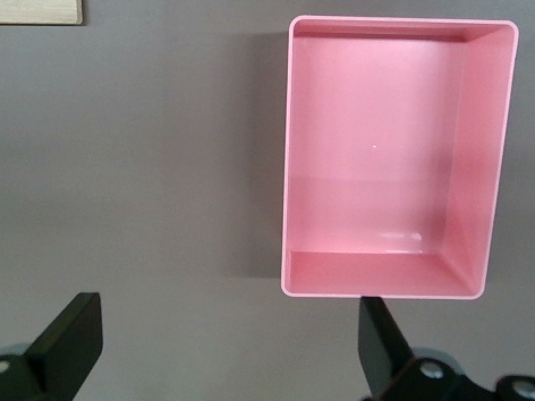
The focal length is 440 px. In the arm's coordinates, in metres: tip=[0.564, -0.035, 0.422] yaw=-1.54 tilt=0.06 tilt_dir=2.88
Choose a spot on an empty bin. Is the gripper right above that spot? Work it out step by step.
Empty bin: at (482, 155)
Going straight down, the gripper lands at: (257, 133)
Offset right in the image ~ 0.265 m
Offset up in the image ~ -0.017 m
Image right, in the arm's axes = (cos(yaw), sin(yaw)) = (cos(-1.54), sin(-1.54)) = (0.031, -1.000)
Image up, in the arm's axes = (-sin(yaw), cos(yaw)) = (1.000, 0.031)
Move = offset right * image right + offset up * image up = 0.265 * (0.031, -1.000) + (-0.017) * (1.000, 0.031) = (-0.009, -0.266) m
Goal = tip + move = (0.564, -0.035) + (-0.009, -0.266) = (0.555, -0.301) m
Distance to move = sqrt((-0.009)**2 + (-0.266)**2) = 0.266 m
Lined up (within 0.02 m)? 0.266 >= 0.02, so no
